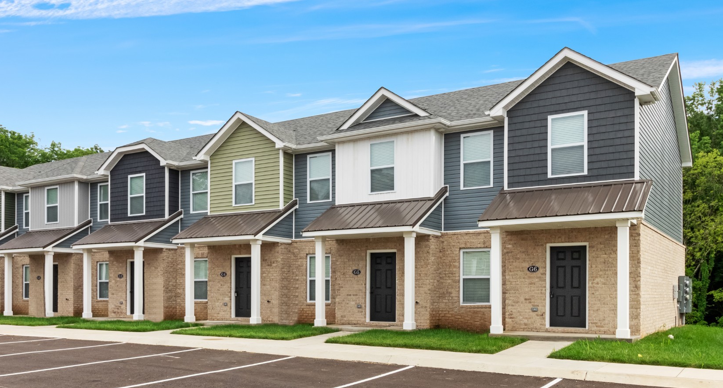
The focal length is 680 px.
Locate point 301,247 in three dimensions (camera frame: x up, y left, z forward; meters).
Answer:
(-1.79, 2.02, 22.70)

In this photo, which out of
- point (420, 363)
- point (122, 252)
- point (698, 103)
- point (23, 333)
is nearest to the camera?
point (420, 363)

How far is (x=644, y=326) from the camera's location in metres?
16.9

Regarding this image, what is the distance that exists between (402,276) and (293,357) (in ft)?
19.9

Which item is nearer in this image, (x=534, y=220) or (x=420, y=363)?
(x=420, y=363)

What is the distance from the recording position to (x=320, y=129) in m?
24.2

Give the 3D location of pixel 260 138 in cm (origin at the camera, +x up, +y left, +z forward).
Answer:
(195, 354, 2370)

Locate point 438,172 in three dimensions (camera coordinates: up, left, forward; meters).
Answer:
(0.64, -2.24, 20.11)

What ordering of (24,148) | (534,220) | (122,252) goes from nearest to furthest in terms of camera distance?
(534,220), (122,252), (24,148)

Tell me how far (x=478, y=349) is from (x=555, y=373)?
2656mm

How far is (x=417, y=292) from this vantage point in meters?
19.6

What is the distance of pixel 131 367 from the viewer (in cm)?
1341

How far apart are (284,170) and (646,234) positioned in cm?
1146

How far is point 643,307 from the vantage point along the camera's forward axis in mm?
16644

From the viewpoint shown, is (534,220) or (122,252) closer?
(534,220)

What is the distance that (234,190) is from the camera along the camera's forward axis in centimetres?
2424

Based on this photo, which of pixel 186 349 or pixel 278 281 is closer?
pixel 186 349

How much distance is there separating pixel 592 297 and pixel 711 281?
75.8 feet

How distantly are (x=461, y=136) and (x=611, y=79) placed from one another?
4558 mm

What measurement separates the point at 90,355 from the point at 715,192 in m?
31.6

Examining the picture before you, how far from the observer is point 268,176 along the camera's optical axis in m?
23.4

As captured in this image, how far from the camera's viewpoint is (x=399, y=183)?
20.6m

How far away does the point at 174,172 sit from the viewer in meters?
26.2
